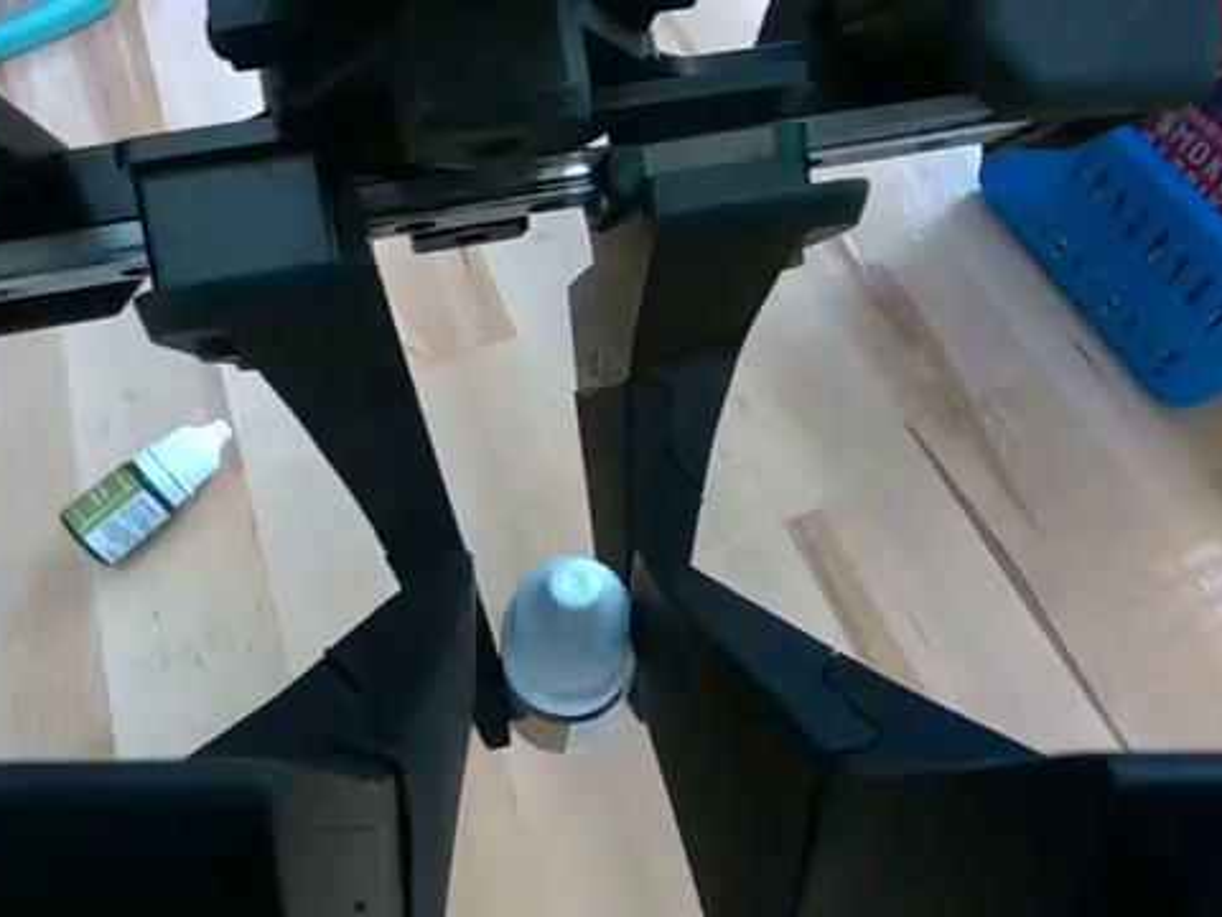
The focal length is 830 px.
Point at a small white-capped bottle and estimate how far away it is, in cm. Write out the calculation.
Location: (126, 508)
Edges: (81, 543), (227, 428)
Size in pixels = sqrt((227 - 81)^2 + (543 - 428)^2) = 186 px
Physical size: about 4.7 cm
Depth = focal length * physical size / size in pixels = 830 * 4.7 / 186 = 21.0 cm
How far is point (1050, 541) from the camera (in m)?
0.206
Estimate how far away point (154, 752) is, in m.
0.202
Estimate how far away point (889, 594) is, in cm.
20.4
